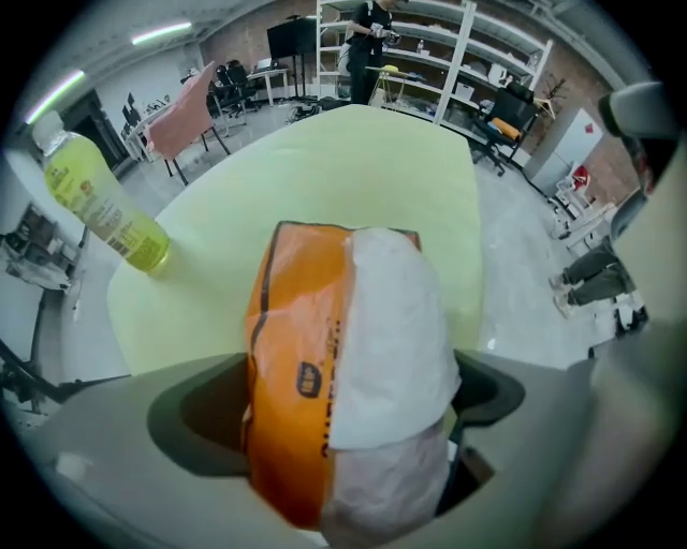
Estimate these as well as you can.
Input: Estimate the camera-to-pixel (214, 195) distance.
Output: 0.195 meters
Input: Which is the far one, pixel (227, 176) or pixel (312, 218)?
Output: Pixel (227, 176)
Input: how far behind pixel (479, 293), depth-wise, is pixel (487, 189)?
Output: 0.955 meters
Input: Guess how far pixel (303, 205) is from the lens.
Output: 0.189 meters
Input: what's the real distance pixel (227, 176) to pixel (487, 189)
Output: 1.827 meters
